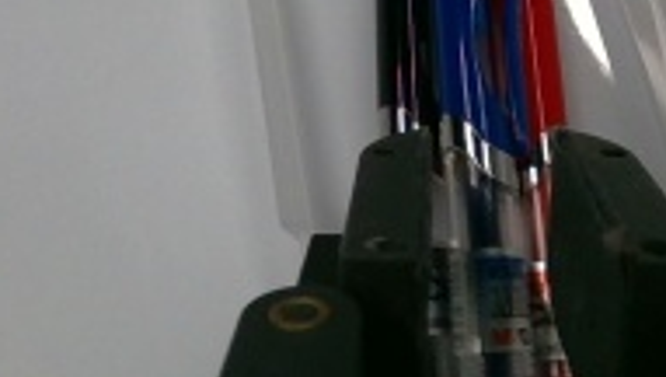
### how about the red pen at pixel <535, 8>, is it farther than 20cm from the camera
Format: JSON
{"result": false}

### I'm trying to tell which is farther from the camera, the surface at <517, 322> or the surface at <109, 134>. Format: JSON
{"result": "surface at <109, 134>"}

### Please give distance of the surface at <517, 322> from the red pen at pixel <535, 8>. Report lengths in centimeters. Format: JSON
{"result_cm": 6.3}

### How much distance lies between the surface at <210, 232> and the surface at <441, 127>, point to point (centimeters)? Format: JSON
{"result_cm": 5.2}

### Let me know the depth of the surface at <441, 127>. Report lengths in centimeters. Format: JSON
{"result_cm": 10.9}

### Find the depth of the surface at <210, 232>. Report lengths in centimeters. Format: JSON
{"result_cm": 14.1}

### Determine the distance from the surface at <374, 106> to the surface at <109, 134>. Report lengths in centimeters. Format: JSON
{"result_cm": 5.0}

